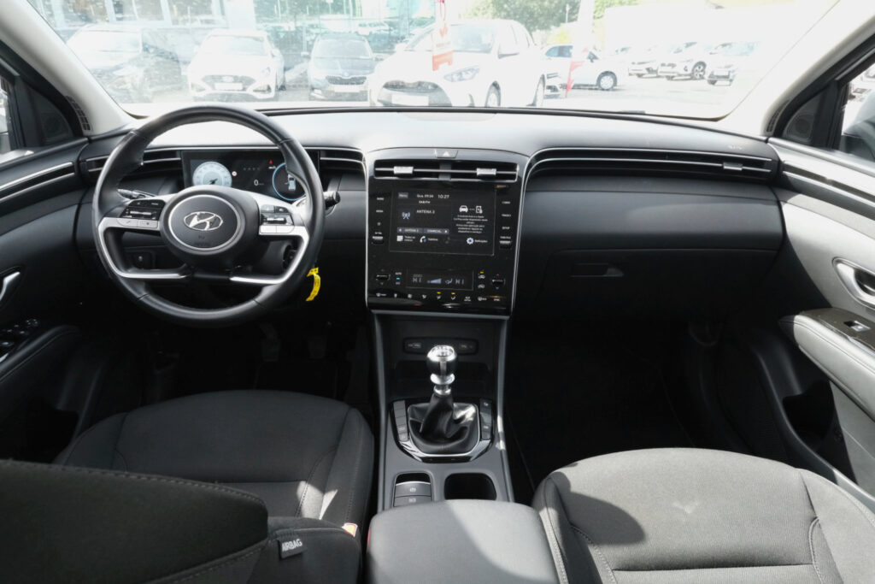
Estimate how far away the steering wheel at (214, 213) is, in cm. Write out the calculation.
Edges: (91, 204), (336, 202)
Real span: about 40.5 cm
Apparent span = sqrt((336 - 91)^2 + (204 - 202)^2) = 245 px
Focal length: about 560 px
Distance = focal length * real span / apparent span = 560 * 40.5 / 245 = 92.6 cm
